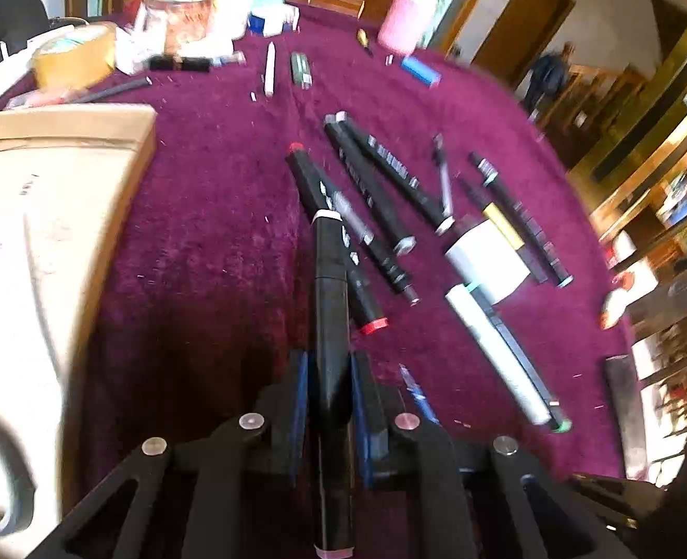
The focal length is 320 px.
How much farther than the black pink-capped marker at (331, 289) is the purple cloth at (227, 248) from the camera? About 5.5cm.
Depth reading at the cardboard tray at (71, 133)? About 15.9cm.
Need the camera-distance difference: the point at (562, 384) minus the point at (109, 346). Estimated 9.7cm.
Give the range difference of the point at (545, 343) relative to the point at (408, 437). I'd say 16.8cm.
Guess how far the point at (592, 357) is from the lens. Approximately 26.0cm.
Which is the closer of the two, the point at (184, 254) or the point at (443, 52)? Going with the point at (184, 254).
Checking: how far is the point at (184, 254) from the purple cloth at (227, 248)? ~2.7cm
